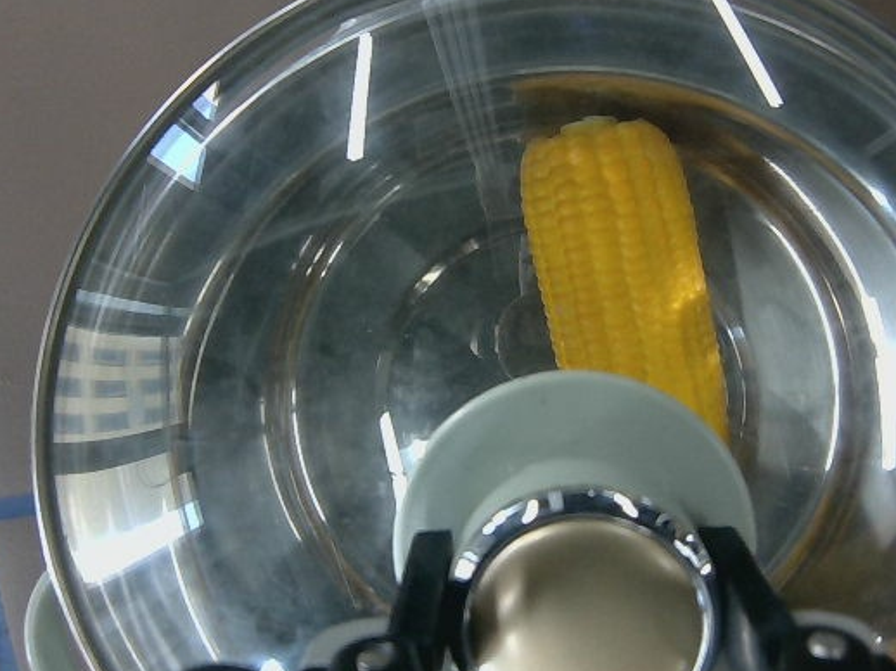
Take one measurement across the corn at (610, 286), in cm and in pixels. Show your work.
Actual size ≈ 4.7 cm
Endpoints: (543, 299), (701, 269)
Apparent size = √((701 - 543)² + (299 - 269)²) = 161 px
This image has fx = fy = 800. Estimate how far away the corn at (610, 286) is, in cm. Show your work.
Distance = focal length × actual size / apparent size = 800 × 4.7 / 161 = 23.4 cm
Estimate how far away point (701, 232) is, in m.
0.274
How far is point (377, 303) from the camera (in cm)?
28.1
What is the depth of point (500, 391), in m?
0.163
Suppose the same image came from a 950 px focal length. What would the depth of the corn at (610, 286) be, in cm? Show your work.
Distance = focal length × actual size / apparent size = 950 × 4.7 / 161 = 27.7 cm
